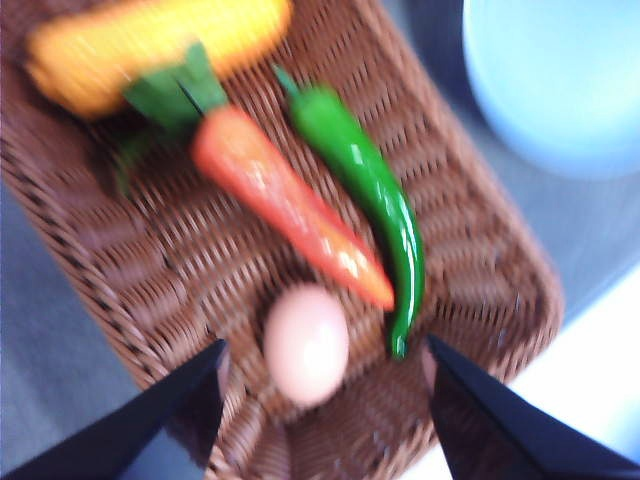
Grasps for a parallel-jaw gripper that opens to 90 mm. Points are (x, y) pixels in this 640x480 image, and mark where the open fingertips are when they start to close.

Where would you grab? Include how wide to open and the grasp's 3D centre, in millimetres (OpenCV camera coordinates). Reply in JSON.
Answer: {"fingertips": [[240, 338], [356, 346]], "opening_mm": 64, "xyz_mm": [-18, 56, 248]}

